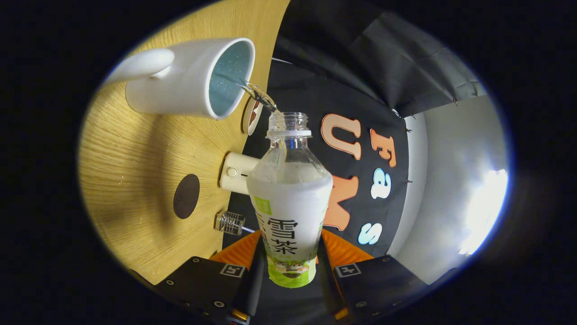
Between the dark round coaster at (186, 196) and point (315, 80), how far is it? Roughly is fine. I'd say 98 centimeters.
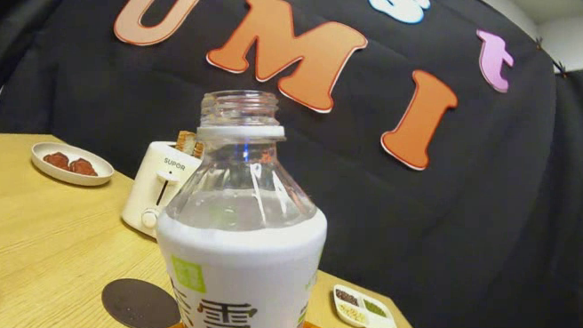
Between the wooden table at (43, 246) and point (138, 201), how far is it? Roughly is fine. I'd say 16 centimeters.
